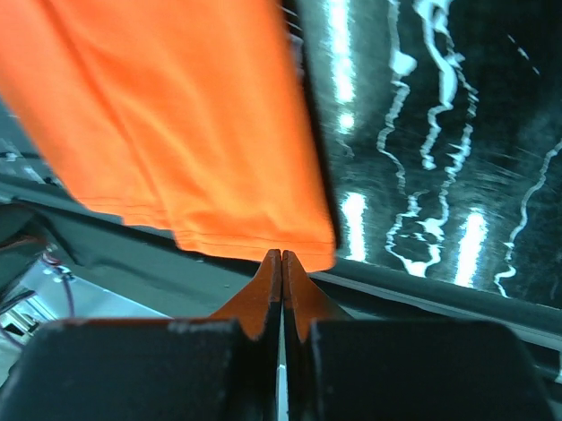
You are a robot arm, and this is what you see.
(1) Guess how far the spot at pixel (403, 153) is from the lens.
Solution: Approximately 133 mm.
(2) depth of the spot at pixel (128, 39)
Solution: The depth is 155 mm.
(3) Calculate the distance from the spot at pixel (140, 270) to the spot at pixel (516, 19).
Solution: Around 338 mm.
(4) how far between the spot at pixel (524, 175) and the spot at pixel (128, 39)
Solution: roughly 167 mm
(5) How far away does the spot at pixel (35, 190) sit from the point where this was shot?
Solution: Roughly 348 mm.
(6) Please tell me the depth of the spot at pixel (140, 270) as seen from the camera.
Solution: It's about 342 mm away.
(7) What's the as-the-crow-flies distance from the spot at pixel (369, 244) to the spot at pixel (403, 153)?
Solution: Roughly 55 mm in a straight line.
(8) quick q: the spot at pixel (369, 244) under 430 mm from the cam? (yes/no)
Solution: Yes.
